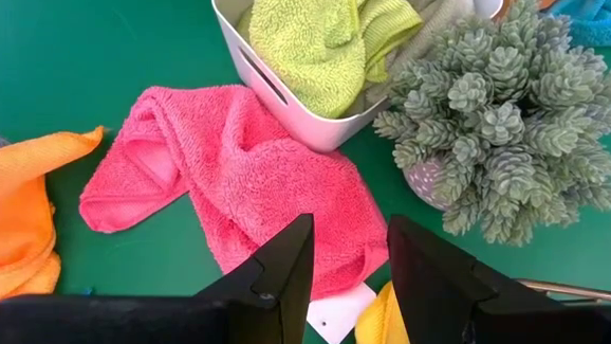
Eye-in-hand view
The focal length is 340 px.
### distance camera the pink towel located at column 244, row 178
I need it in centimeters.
24

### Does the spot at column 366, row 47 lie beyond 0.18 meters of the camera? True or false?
true

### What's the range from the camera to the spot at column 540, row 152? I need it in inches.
7

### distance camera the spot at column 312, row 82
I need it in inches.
8

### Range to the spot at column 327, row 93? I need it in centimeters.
21

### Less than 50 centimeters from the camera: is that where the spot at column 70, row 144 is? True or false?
true

